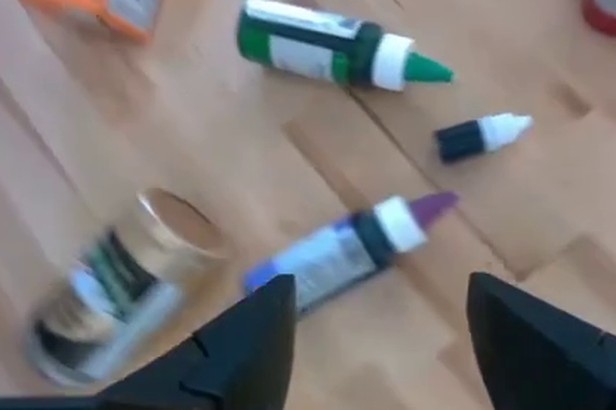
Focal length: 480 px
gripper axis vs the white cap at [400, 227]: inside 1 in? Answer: No.
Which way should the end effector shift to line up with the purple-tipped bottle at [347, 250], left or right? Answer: Left.
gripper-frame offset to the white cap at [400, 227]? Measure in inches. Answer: 0.6 in to the right, then 1.2 in down, then 4.9 in forward.
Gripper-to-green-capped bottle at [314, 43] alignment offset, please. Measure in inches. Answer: 1.1 in to the left, then 2.1 in up.
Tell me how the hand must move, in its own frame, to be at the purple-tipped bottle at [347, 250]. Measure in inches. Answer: 0.4 in to the left, then 1.7 in down, then 4.7 in forward.
